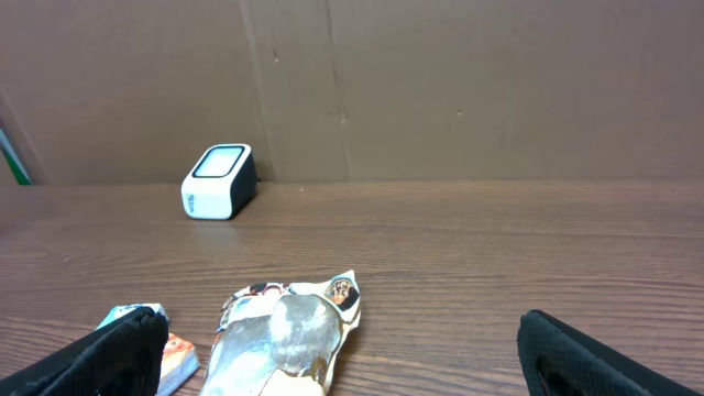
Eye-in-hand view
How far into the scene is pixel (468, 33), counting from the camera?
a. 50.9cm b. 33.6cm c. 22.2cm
a
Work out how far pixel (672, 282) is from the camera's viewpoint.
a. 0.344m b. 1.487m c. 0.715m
a
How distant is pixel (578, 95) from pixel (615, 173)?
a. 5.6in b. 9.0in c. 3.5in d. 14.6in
a
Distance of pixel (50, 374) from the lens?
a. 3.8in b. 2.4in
b
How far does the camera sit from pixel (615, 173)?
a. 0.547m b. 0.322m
a
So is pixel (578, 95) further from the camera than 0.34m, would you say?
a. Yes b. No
a
